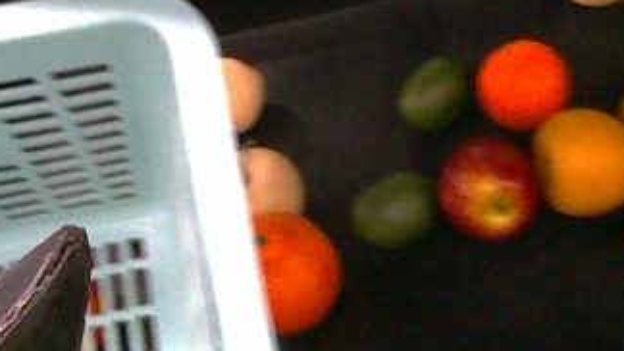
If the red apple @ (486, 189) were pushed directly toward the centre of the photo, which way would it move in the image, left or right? left
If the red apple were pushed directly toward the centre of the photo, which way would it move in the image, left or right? left
